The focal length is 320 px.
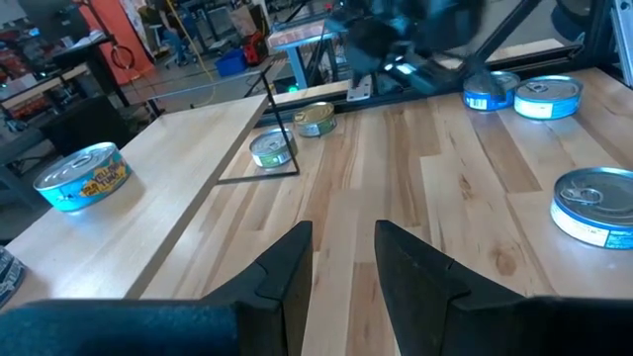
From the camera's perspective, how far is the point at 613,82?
1.654 ft

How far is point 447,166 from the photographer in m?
0.454

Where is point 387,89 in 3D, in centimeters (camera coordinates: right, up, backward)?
(14.0, 18.6, -65.3)

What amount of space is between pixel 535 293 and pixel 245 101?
16.15 inches

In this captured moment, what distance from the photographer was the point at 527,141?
0.448 m

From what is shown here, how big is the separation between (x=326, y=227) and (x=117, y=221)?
0.237 metres

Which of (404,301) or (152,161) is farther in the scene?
(152,161)

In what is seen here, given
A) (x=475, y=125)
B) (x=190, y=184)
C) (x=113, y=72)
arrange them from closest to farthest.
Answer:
(x=190, y=184)
(x=475, y=125)
(x=113, y=72)

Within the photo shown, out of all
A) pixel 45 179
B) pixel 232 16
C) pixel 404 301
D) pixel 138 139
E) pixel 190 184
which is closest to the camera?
pixel 404 301

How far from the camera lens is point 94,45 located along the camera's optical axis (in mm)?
3583

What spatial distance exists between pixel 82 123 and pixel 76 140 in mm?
180

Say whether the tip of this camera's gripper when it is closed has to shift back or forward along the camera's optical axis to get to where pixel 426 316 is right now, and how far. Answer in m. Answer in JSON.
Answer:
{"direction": "back", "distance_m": 0.041}

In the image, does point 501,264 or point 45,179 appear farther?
point 45,179

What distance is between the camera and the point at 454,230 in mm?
363

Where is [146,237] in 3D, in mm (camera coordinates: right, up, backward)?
(-141, -47, -261)

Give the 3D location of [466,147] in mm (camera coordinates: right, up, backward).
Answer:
(220, 49, -475)

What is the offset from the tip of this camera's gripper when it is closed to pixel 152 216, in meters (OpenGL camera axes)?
(-0.158, -0.012, -0.175)

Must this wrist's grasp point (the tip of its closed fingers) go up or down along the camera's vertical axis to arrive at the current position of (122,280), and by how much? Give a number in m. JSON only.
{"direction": "down", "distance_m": 0.052}

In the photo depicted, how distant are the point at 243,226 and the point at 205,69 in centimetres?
458.3

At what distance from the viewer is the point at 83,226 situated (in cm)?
30.1

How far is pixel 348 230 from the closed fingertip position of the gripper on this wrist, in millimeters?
303

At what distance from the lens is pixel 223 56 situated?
4.426m

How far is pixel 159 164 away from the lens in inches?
14.53

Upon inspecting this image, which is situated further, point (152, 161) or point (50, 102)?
point (50, 102)

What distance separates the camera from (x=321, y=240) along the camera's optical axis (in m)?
0.407

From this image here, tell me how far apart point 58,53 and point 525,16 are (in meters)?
4.317

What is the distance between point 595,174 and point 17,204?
162.47 inches
